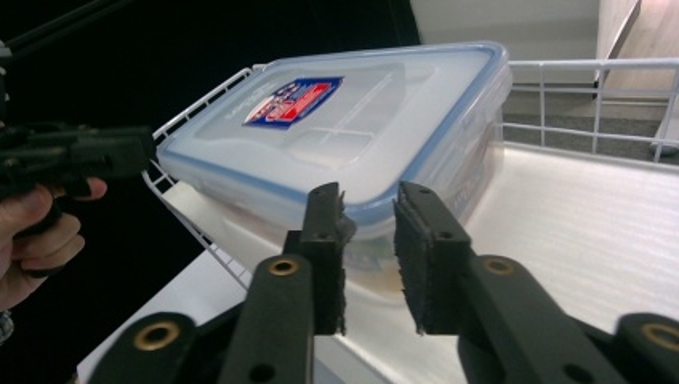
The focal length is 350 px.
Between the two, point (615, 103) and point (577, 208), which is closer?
point (577, 208)

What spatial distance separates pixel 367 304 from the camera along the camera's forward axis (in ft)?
0.535

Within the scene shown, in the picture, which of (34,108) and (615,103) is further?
(615,103)

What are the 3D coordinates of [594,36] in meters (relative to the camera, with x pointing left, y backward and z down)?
(-0.953, -1.285, -0.580)

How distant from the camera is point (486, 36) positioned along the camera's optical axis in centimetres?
150.2

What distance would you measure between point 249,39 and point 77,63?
19.89 inches

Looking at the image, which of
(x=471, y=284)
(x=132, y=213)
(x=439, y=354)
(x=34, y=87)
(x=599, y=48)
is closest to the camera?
(x=471, y=284)

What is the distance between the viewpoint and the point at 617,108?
1.342m

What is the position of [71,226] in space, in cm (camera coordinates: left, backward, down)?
(21.7, -28.0, 2.8)

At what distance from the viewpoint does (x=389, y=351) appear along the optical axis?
0.144m

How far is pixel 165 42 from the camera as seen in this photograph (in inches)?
39.96

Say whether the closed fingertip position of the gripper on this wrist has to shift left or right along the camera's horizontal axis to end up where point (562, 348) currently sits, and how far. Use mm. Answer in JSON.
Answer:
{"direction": "right", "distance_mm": 22}

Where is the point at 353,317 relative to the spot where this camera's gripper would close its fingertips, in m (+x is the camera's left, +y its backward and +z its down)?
(0.002, -0.049, 0.052)

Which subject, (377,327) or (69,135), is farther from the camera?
(69,135)

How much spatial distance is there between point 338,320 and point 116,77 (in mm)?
1127

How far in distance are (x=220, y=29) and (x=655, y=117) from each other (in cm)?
154.6

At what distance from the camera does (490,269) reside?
0.217ft

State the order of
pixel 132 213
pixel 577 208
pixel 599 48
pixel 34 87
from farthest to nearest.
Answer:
pixel 599 48
pixel 132 213
pixel 34 87
pixel 577 208

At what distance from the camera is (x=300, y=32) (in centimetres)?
130.4

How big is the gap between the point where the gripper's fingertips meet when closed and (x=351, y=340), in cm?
7.2

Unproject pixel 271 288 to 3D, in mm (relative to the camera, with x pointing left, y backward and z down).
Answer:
(12, -61, 17)

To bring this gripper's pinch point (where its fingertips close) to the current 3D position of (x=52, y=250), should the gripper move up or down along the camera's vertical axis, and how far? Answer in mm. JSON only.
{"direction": "down", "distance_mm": 39}

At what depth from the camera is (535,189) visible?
0.588 feet

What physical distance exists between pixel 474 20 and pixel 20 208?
65.29 inches

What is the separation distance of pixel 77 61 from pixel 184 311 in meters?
0.781

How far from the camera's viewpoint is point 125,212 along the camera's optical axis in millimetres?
1061

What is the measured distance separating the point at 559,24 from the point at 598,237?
1.522 metres
